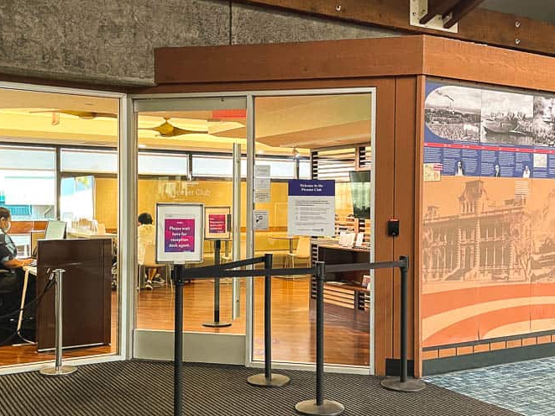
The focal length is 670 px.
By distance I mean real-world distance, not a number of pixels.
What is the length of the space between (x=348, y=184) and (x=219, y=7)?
2.07 meters

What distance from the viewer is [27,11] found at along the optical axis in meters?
5.42

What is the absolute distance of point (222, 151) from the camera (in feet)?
19.2

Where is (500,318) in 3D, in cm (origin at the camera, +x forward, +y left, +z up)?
(604, -204, -101)

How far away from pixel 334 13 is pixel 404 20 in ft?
2.88

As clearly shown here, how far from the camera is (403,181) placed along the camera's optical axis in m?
5.58

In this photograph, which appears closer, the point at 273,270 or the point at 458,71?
the point at 273,270

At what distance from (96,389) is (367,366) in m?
2.20

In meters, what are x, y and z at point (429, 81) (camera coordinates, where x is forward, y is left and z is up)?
(5.62, -1.27, 1.05)

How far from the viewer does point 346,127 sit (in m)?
5.77

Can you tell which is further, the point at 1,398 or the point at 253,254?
the point at 253,254

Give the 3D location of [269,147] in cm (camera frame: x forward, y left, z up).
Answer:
(584, 7, 52)

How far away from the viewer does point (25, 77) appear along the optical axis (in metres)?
5.66

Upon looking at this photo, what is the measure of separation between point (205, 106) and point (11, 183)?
216cm

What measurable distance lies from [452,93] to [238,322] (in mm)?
2706

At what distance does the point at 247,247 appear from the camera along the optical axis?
5.88 meters

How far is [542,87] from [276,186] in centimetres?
267

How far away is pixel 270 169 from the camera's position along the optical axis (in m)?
5.81

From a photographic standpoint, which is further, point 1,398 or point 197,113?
point 197,113

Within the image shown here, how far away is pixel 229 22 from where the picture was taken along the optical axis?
630cm

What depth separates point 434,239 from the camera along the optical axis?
567 cm
